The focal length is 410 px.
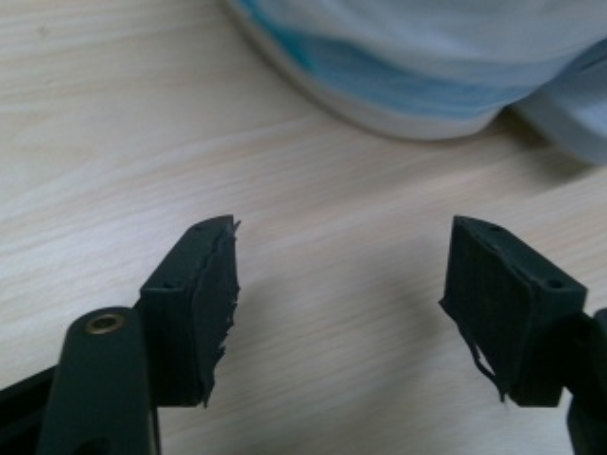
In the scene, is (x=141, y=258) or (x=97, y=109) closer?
(x=141, y=258)

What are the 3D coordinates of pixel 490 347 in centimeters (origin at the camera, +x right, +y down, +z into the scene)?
(3.6, 2.3, 7.8)

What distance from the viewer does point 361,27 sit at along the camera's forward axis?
0.327ft

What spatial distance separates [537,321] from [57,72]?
175 millimetres

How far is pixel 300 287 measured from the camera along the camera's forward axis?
4.79 inches

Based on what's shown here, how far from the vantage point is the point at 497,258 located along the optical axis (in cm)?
7.6

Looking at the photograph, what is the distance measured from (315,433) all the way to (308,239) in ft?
0.179

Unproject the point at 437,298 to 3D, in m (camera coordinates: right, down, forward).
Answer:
(0.040, 0.021, 0.123)

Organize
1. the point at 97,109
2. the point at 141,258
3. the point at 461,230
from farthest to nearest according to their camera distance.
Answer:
the point at 97,109 → the point at 141,258 → the point at 461,230

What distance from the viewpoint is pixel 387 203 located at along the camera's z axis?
13.7 cm

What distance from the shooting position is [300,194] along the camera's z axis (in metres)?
0.136

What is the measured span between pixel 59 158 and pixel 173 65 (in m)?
0.056

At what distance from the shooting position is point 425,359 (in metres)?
0.114

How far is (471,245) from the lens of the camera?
0.280ft

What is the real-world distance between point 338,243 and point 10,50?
0.149 meters

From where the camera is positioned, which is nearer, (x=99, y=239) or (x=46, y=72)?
(x=99, y=239)

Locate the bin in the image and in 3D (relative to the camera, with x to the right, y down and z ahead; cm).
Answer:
(477, 65), at (4.5, -4.2, 10.6)

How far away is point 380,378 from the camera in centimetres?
11.1
